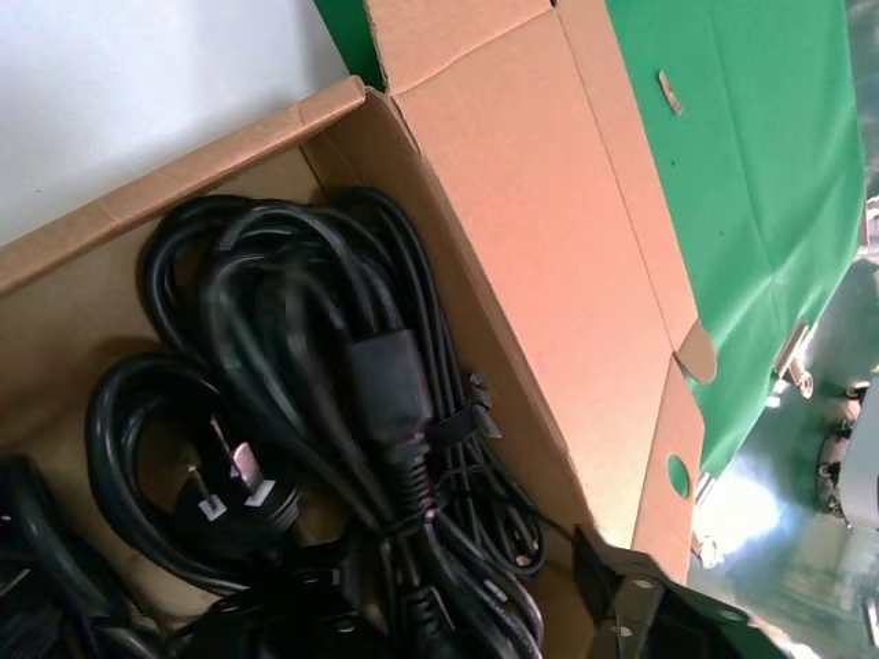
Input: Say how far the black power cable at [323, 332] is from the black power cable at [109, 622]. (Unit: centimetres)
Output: 9.3
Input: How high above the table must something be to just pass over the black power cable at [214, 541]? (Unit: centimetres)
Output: 4.2
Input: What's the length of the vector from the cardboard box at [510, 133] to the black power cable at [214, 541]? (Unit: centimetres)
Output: 18.5
